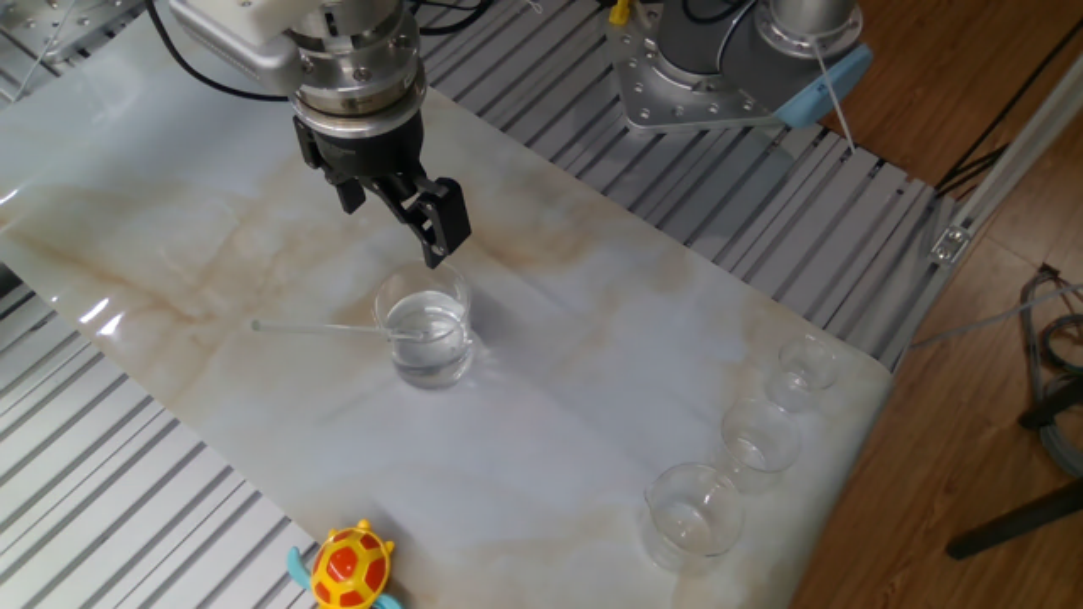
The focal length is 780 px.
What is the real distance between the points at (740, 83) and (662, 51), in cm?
12.9
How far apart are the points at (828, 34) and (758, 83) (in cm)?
10.4
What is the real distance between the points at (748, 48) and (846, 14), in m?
0.124
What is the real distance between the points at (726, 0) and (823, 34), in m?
0.136
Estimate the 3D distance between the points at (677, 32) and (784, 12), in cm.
17.6
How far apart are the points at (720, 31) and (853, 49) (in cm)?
15.1
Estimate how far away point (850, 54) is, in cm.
84.3
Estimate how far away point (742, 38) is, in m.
0.894
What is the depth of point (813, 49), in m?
0.824
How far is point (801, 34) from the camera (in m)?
0.815
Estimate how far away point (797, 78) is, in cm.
85.9
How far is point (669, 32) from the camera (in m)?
0.974
